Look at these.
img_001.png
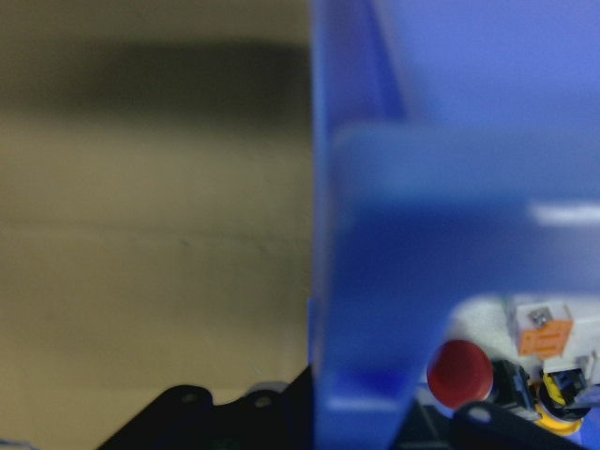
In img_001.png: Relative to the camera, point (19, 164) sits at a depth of 30.0 centimetres.
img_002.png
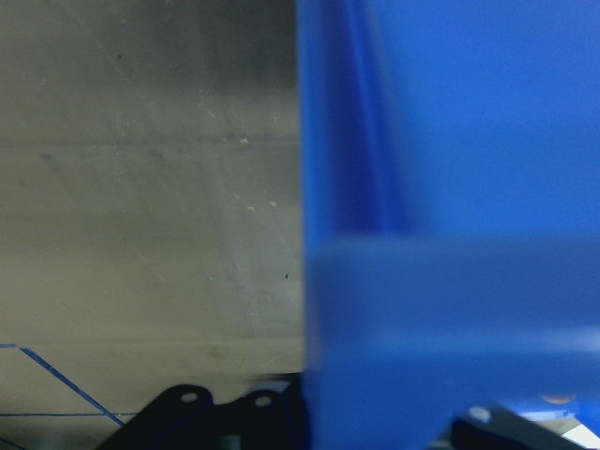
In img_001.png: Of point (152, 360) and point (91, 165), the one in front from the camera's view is point (91, 165).
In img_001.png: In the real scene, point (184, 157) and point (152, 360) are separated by 19.0 centimetres, point to point.
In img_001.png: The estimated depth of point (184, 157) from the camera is 30.5 centimetres.
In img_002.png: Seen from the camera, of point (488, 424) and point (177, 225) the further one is point (177, 225).
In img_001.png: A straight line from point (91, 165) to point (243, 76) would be 12.4 centimetres long.
